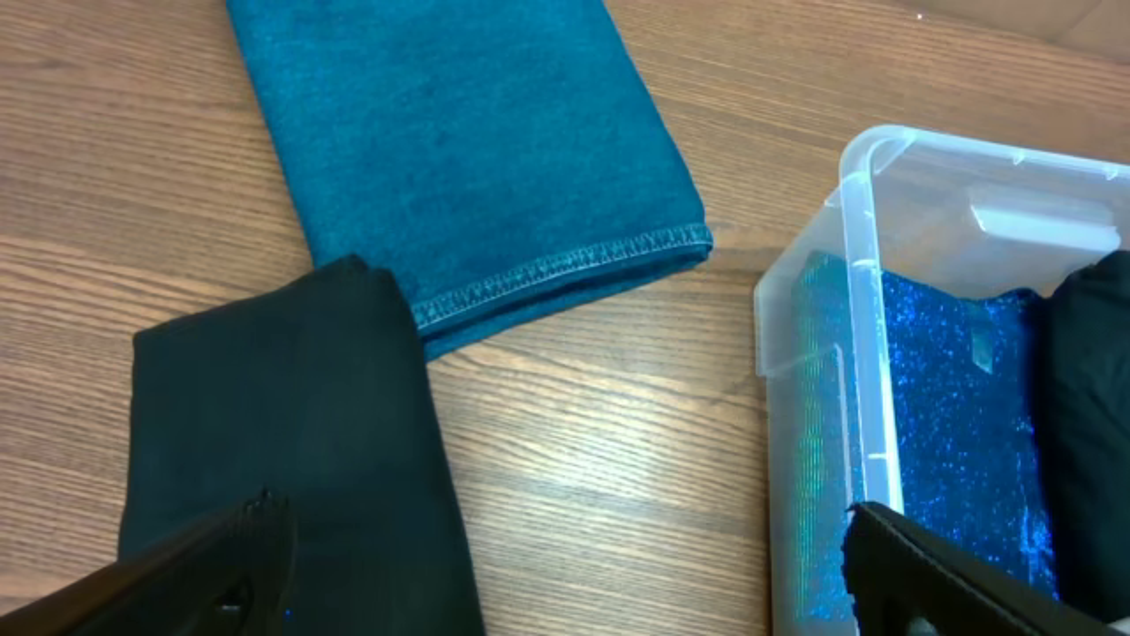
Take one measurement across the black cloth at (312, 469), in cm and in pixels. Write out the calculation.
Actual size ≈ 14.2 cm
Endpoints: (124, 514), (440, 440)
Size in pixels = √((440 - 124)² + (514 - 440)²) = 325 px
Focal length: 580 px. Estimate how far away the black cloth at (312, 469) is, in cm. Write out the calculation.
Distance = focal length · actual size / size in pixels = 580 · 14.2 / 325 = 25.3 cm
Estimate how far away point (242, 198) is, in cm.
35.0
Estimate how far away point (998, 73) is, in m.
0.479
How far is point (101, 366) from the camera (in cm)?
30.8
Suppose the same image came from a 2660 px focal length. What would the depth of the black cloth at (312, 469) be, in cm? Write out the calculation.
Distance = focal length · actual size / size in pixels = 2660 · 14.2 / 325 = 116.2 cm
